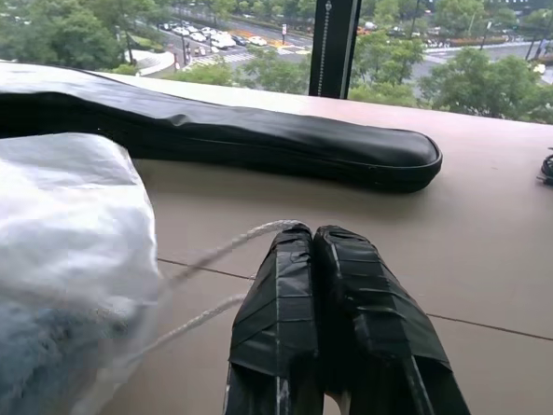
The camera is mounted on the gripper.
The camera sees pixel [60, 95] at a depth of 16 in.
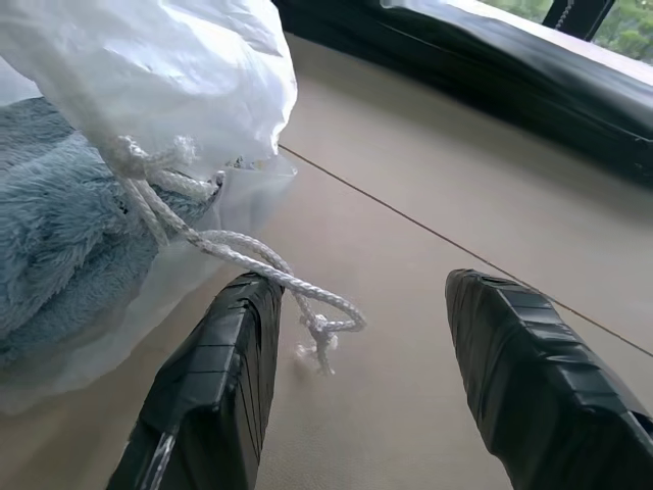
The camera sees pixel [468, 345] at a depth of 3 in.
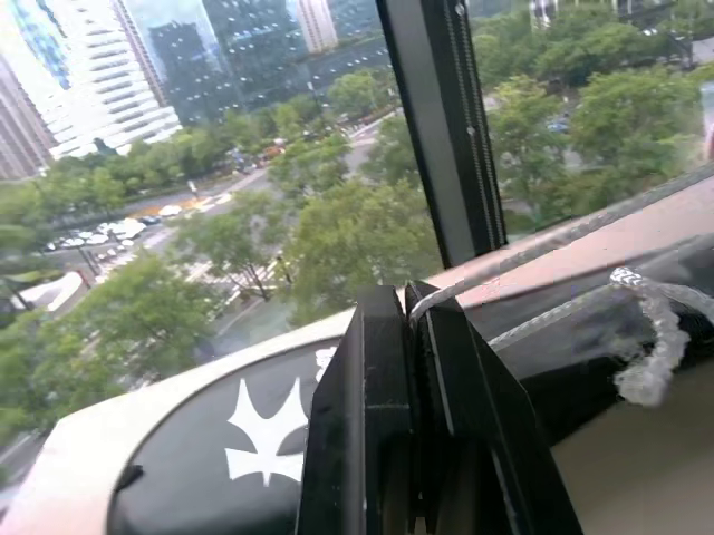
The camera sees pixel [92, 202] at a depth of 33 in.
